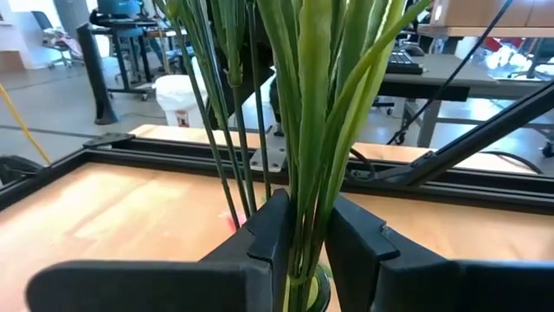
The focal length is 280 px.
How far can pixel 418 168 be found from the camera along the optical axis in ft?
1.202

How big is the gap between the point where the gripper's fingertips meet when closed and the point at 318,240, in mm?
15

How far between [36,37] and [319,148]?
4.883m

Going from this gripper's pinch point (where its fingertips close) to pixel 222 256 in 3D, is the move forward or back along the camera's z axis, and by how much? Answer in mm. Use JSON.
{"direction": "back", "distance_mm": 49}

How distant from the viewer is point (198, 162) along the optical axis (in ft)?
1.434

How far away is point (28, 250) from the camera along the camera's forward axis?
0.977 ft

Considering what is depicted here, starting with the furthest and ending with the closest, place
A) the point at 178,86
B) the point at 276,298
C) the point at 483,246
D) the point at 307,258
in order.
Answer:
the point at 178,86
the point at 483,246
the point at 307,258
the point at 276,298

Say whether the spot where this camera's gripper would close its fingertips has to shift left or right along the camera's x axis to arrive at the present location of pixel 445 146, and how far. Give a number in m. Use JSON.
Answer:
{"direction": "right", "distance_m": 0.198}

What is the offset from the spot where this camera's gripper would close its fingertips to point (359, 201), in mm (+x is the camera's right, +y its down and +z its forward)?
(97, 37, 263)

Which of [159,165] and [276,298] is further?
[159,165]

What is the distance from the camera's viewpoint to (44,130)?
101.85 inches

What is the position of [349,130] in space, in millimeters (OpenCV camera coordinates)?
(22, -9, 87)

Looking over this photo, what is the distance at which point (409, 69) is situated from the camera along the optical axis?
0.768 m

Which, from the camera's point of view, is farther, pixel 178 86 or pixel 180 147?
pixel 178 86

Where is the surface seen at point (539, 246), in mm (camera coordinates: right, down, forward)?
(276, 93, 295)

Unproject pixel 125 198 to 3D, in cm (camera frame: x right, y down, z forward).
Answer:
(-21.2, 5.4, 38.5)

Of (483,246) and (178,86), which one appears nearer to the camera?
(483,246)

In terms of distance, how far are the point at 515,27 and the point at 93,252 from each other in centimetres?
205.0

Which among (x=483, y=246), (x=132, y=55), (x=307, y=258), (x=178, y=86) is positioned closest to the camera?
(x=307, y=258)

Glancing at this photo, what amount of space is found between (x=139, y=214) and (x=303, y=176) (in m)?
0.326

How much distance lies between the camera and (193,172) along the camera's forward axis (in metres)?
0.440

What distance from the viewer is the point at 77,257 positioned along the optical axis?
288 mm

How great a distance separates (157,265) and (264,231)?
3.8cm

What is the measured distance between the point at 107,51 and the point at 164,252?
4.101 metres

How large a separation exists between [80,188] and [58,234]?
10.5 cm

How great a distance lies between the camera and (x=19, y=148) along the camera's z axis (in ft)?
7.191

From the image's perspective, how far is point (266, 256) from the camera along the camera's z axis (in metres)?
0.061
